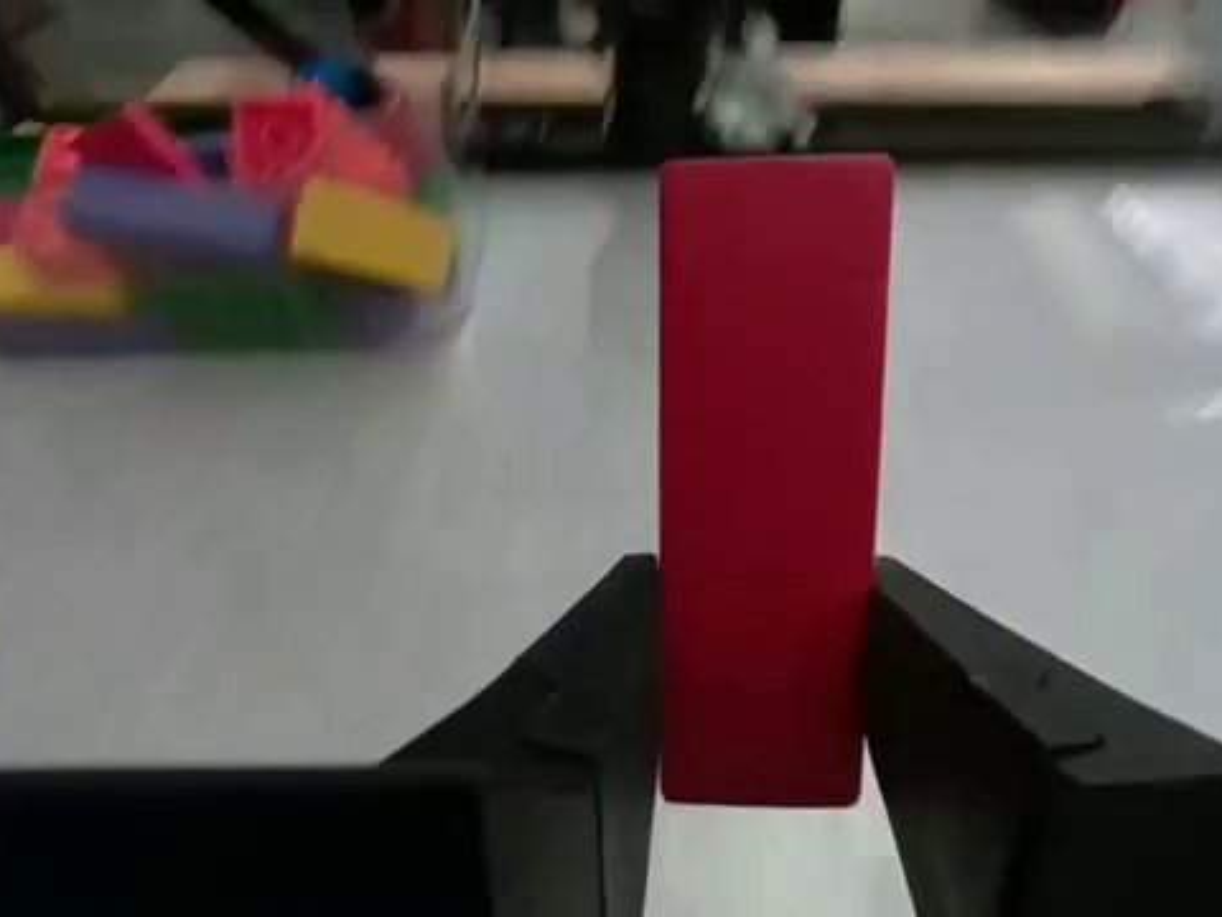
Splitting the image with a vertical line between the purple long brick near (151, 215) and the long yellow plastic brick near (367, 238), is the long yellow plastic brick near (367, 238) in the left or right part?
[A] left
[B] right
B
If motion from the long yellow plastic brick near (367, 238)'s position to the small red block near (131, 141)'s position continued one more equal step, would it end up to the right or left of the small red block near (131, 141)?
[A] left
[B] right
A
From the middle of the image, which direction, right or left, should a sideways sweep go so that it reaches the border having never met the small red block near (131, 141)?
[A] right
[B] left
A
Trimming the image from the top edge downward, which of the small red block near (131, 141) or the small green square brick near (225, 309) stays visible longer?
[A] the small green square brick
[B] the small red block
A
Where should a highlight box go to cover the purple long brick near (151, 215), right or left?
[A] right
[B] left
B
